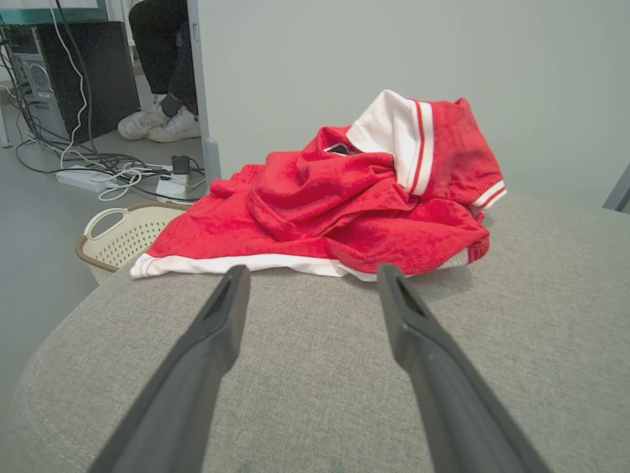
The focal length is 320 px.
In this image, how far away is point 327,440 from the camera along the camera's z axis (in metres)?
0.161

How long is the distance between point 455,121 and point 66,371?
1.023 ft

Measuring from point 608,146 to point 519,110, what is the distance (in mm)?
160

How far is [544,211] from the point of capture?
1.096 feet

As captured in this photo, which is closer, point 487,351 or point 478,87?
point 487,351

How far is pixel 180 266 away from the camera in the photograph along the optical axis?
0.251 meters

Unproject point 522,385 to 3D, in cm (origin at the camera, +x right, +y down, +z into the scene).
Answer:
(12.2, 8.7, 18.6)

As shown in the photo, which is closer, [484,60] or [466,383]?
[466,383]

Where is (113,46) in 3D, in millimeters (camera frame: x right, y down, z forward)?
(-784, -736, 1208)

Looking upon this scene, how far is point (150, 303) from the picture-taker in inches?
8.91

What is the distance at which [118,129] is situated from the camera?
1.273 m

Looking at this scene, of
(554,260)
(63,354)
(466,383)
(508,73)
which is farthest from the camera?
(508,73)

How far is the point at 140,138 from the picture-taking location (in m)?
1.294

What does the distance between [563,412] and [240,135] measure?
0.711 metres

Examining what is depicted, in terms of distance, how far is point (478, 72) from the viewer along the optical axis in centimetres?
51.2

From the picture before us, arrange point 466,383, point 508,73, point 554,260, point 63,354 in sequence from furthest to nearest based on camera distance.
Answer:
1. point 508,73
2. point 554,260
3. point 63,354
4. point 466,383

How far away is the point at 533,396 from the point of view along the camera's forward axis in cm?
18.1

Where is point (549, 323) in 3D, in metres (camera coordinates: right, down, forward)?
(0.163, 0.061, 0.219)

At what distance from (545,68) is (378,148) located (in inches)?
15.84

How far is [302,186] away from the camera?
0.263 meters

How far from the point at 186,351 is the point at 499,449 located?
6.4cm

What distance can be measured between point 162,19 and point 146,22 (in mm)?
65

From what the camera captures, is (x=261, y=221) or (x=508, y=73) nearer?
(x=261, y=221)
